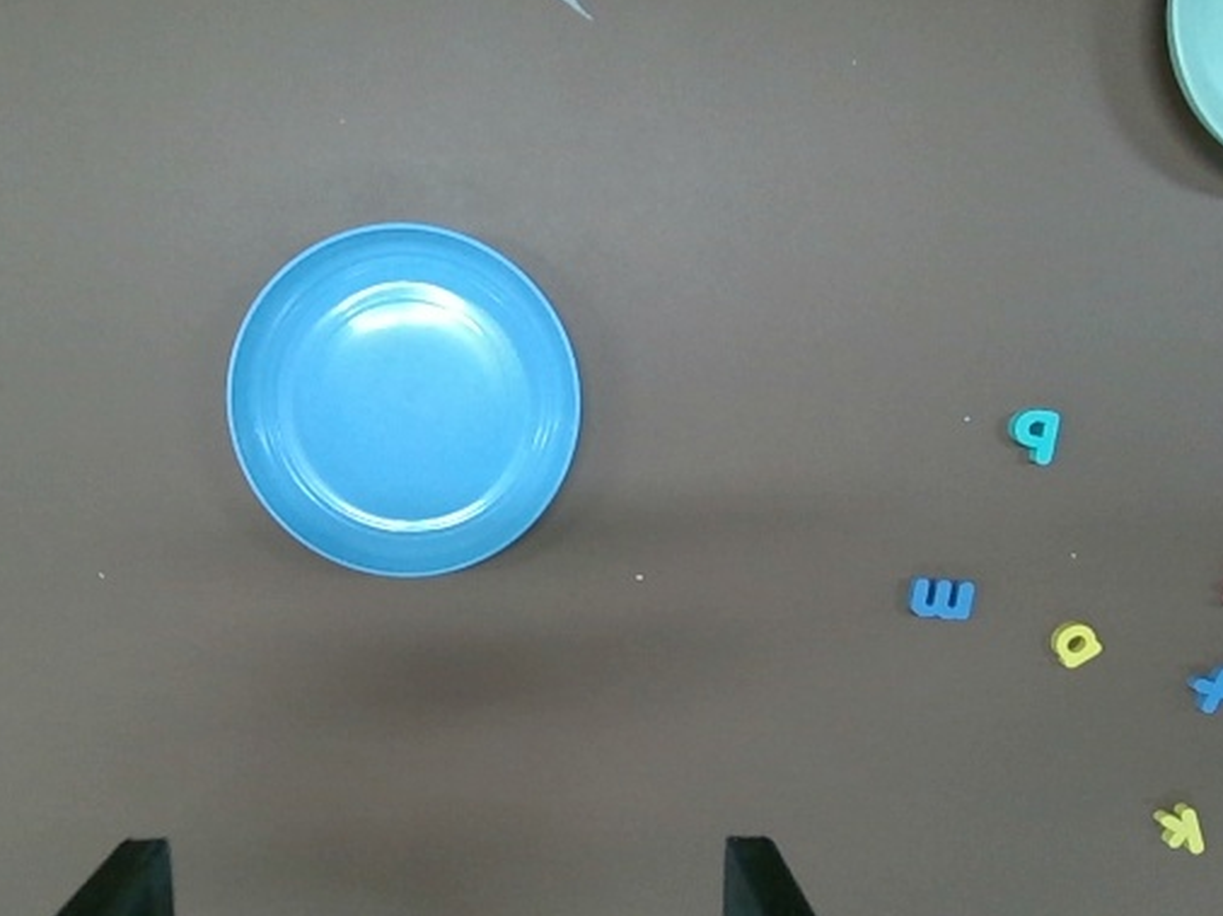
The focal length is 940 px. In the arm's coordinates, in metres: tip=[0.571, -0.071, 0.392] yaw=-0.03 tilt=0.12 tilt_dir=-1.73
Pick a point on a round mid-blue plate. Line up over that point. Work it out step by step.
Round mid-blue plate: at (402, 373)
Where the gripper would land: (502, 471)
Offset right in the picture ≈ -0.056 m
Offset up in the picture ≈ 0.057 m
Picture right, in the arm's axes = (cos(yaw), sin(yaw)) = (cos(-0.03), sin(-0.03)) = (1.000, -0.030)
Picture up, in the arm's axes = (-sin(yaw), cos(yaw)) = (0.030, 1.000)
Move = offset right * picture right + offset up * picture up = -0.056 * (1.000, -0.030) + 0.057 * (0.030, 1.000) = (-0.054, 0.059) m
Target = tip + move = (0.571, -0.071) + (-0.054, 0.059) = (0.517, -0.012) m
Distance to move = sqrt((-0.054)^2 + 0.059^2) = 0.080 m
Already lined up (within 0.02 m)? 0.080 >= 0.02, so no
